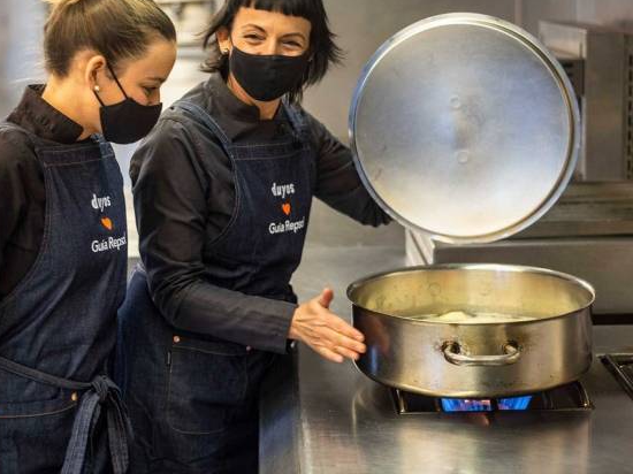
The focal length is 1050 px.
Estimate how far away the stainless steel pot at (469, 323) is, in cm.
136.6
